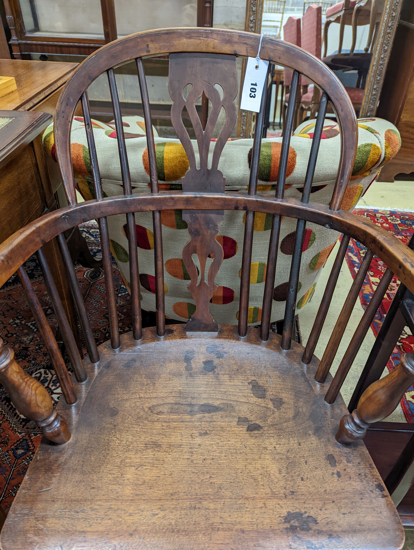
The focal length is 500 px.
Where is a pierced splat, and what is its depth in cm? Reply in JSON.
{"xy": [203, 174], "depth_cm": 81.9}
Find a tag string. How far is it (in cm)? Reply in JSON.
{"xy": [259, 52], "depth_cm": 74.9}
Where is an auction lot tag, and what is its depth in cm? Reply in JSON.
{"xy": [253, 84], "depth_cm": 77.2}
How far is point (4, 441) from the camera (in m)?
1.14
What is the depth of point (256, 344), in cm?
89.0
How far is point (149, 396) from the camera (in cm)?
80.0
